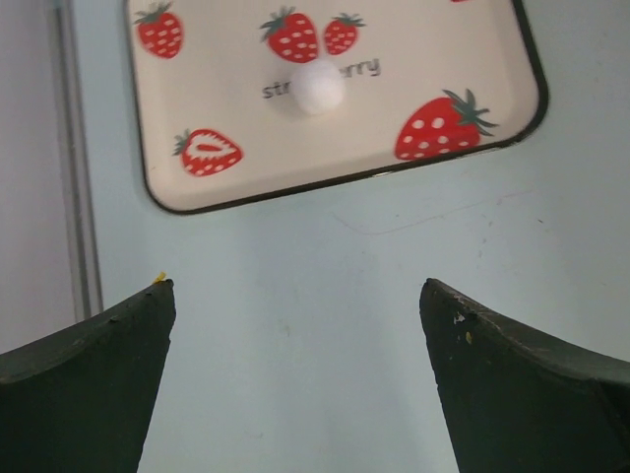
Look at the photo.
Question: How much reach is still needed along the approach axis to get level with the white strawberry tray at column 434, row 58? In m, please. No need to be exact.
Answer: 0.28 meters

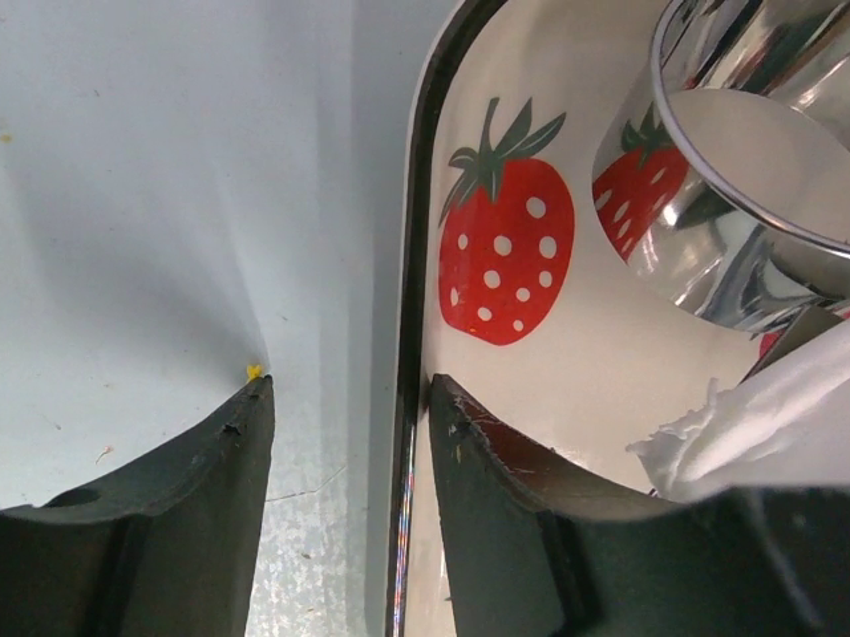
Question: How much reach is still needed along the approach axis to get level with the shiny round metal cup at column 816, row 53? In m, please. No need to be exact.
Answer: 0.06 meters

